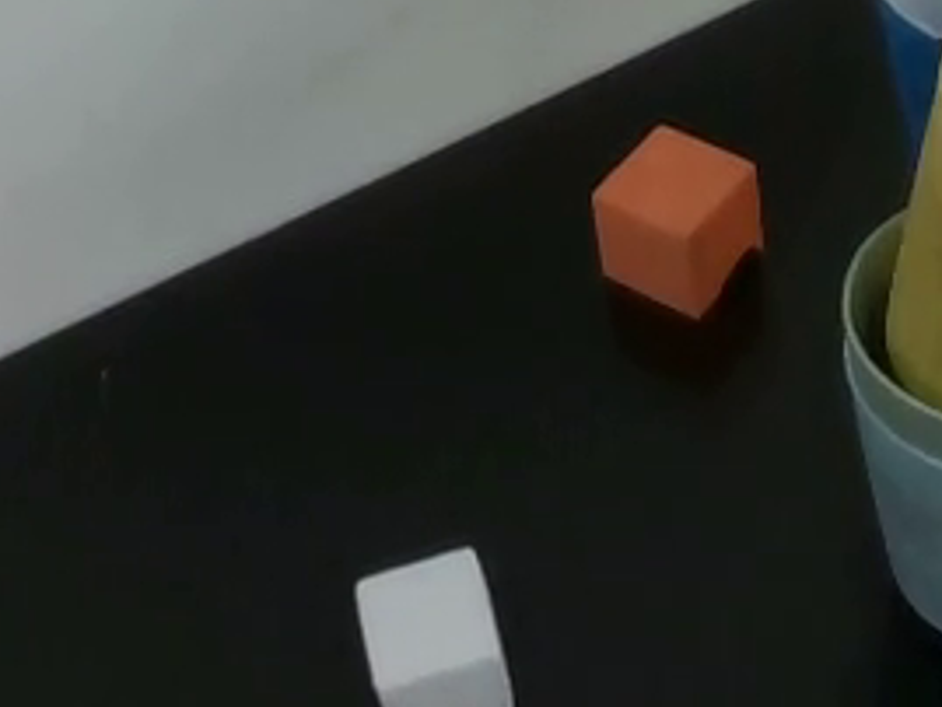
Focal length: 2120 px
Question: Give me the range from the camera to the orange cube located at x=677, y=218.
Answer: 0.645 m

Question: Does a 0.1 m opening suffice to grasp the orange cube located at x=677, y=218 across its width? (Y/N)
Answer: Y

